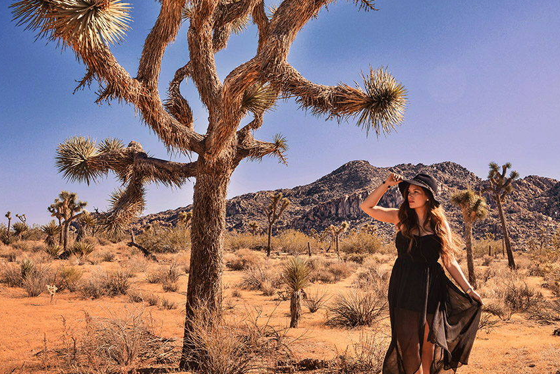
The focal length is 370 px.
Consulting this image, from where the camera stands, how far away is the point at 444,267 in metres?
3.77

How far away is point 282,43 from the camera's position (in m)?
5.18

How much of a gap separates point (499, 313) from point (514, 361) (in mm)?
4422

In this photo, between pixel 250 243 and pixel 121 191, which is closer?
pixel 121 191

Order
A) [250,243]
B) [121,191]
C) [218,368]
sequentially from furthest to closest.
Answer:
1. [250,243]
2. [121,191]
3. [218,368]

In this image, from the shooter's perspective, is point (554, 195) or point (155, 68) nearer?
point (155, 68)

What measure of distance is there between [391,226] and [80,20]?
156 ft

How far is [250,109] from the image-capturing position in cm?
654

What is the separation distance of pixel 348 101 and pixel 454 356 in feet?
11.5

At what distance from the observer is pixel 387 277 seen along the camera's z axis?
45.4ft

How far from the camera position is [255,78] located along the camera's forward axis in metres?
5.14

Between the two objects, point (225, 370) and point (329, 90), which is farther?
point (329, 90)

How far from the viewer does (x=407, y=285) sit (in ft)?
11.7

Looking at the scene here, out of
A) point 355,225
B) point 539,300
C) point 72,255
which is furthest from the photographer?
point 355,225

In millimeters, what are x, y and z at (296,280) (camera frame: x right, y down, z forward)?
(374, 2112, 8252)

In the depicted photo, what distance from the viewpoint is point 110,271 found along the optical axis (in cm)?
1472

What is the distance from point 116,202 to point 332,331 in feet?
16.2

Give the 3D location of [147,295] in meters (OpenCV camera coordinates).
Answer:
(-3.75, 3.08, 10.59)

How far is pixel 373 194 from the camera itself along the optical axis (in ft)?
13.2

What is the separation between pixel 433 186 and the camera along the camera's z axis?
376 centimetres

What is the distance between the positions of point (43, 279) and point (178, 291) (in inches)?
154

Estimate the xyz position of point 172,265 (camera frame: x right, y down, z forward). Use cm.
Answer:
(-411, 303, 1427)

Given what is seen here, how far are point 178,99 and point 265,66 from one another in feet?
7.24
